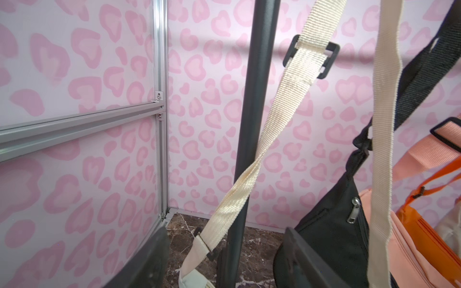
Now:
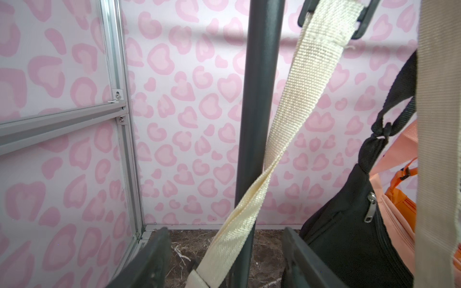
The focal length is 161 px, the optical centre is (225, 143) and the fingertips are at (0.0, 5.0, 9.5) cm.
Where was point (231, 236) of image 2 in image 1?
[226, 210]
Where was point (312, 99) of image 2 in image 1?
[286, 118]
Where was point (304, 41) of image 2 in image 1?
[284, 78]
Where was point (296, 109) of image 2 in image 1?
[276, 124]
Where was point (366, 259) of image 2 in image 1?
[352, 260]
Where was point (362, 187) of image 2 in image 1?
[344, 191]
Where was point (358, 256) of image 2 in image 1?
[342, 253]
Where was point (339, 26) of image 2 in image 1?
[308, 70]
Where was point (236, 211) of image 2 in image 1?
[231, 191]
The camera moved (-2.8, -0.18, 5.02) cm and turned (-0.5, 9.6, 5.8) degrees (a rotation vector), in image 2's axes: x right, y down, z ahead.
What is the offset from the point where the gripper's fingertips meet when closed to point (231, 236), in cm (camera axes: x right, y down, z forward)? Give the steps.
In image 1: (226, 210)
Lens distortion: small
Corrected for the turn = (226, 210) rotated by (0.5, -9.6, -5.8) degrees = (206, 210)
Parallax in y = 210 - 236 = -26 px
Pixels from centre = 210 - 143 = 67 px
Depth = (focal length × move down - pixels from centre × move ahead) / parallax = (161 × (-0.18) - 67 × 5.02) / (-26) = (-28.98 - 336.34) / (-26) = -365.32 / (-26) = 14.1 cm
Right of the camera ≈ 0.5 cm
Down from the camera ≈ 7.6 cm
From the fingertips = (right, down, depth) - fingertips = (0.5, 7.6, 14.1) - (0.0, 5.0, 9.5) = (0.5, 2.6, 4.6) cm
If I closed now, would that point be between the fingertips? no
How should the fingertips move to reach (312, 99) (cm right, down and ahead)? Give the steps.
In image 1: (286, 118)
Lens distortion: small
Corrected for the turn = (286, 118) rotated by (0.5, -9.6, -5.8) degrees = (254, 113)
Parallax in x = 254 - 312 = -58 px
Pixels from centre = 254 - 225 = 29 px
Depth = (focal length × move right - pixels from centre × move ahead) / parallax = (161 × (-2.8) - 29 × 5.02) / (-58) = (-450.8 - 145.58) / (-58) = -596.38 / (-58) = 10.3 cm
Right of the camera = (x - centre x) × depth / focal length = (312 - 225) × 10.3 / 161 = 5.6 cm
Down from the camera = (y - centre y) × depth / focal length = (99 - 143) × 10.3 / 161 = -2.8 cm
From the fingertips = (right, down, depth) - fingertips = (5.6, -2.8, 10.3) - (0.0, 5.0, 9.5) = (5.6, -7.8, 0.8) cm
If I closed now, would that point be between the fingertips? no
